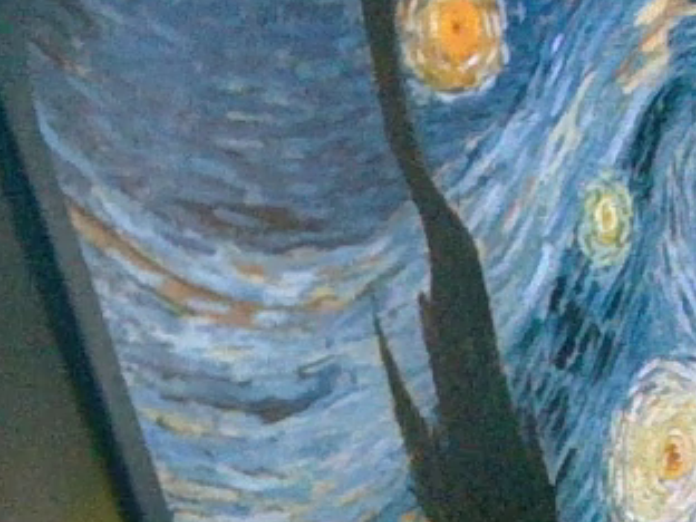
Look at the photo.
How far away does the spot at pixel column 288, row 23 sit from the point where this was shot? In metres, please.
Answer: 0.064 m
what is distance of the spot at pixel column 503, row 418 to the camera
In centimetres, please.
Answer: 7.9 cm
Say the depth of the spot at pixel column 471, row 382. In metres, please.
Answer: 0.076 m
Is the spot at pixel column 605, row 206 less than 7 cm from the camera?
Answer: No
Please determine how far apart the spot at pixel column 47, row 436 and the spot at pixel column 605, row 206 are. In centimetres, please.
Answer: 5.7 cm
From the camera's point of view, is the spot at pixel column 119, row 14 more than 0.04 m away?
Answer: Yes
